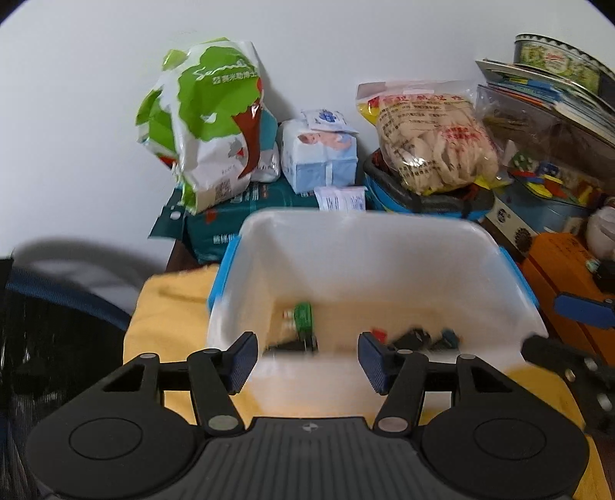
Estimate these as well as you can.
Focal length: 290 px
The white container at pixel column 369, row 246 sits 32.0 centimetres from the camera.
From where the picture was taken, the surface at column 506, row 182 is about 41.4 centimetres away.
The 3D distance between the white container at pixel column 369, row 246 and the surface at column 176, row 430 comes to 29.1 centimetres.
The camera sees the yellow cloth at pixel column 168, row 315 at a depth of 35.4 centimetres.
Along the camera's viewing axis, the surface at column 311, row 78 is 45.8 centimetres out.
Between the surface at column 396, row 205 and the surface at column 176, row 430, the one lying at greater depth is the surface at column 396, row 205.
